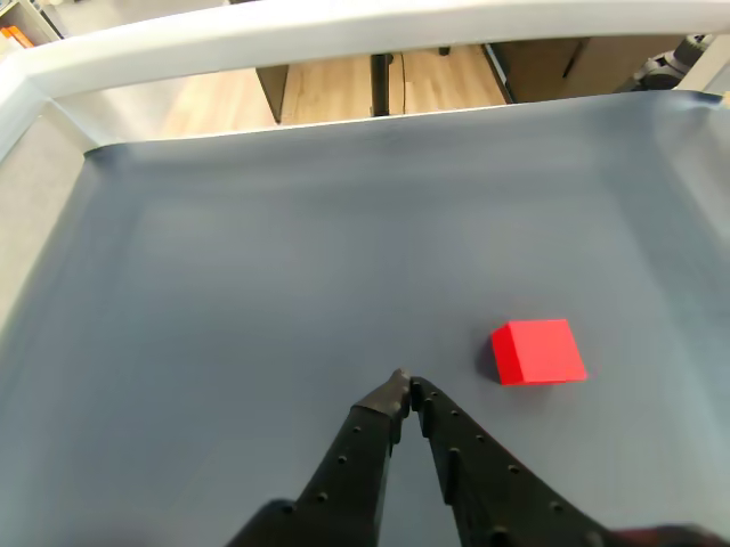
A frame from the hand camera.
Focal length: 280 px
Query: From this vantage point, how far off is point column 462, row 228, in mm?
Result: 240 mm
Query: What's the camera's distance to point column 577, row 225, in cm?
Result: 23.1 cm
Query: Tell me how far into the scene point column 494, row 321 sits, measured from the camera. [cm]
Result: 20.5 cm
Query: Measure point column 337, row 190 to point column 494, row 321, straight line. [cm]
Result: 17.8 cm
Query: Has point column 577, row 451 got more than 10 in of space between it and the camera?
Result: no
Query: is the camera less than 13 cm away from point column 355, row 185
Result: no
